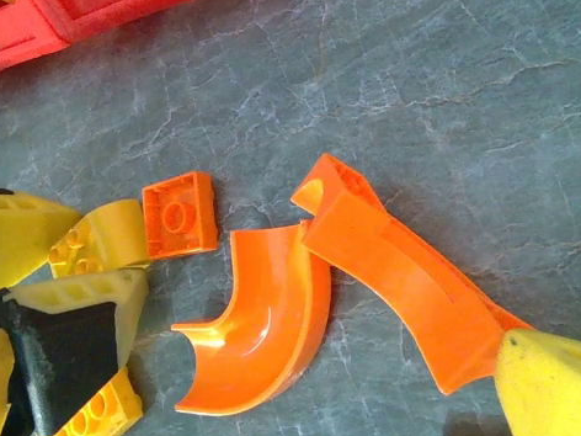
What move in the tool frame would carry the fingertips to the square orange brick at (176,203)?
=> Shift 3.2 cm left, 2.7 cm down and 10.6 cm forward.
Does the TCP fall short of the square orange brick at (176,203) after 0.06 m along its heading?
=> Yes
